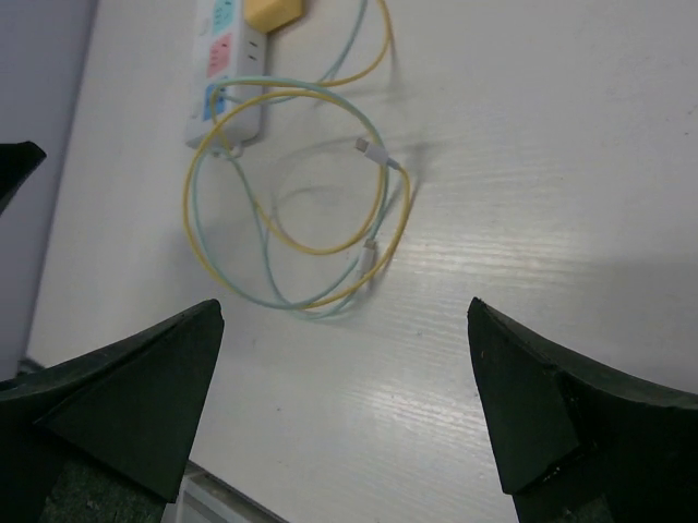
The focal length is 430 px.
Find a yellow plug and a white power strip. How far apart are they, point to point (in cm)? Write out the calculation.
Yellow plug: at (265, 15), depth: about 35.9 cm
White power strip: at (229, 48), depth: about 36.9 cm
Gap in the image plane: about 4.0 cm
Depth gap = 36.9 - 35.9 = 1.0 cm
Total distance = sqrt(gap in the image plane^2 + depth gap^2) = sqrt(4.0^2 + 1.0^2) = 4.1 cm
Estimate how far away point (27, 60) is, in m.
0.675
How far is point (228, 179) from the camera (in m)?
0.394
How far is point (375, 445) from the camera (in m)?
0.251
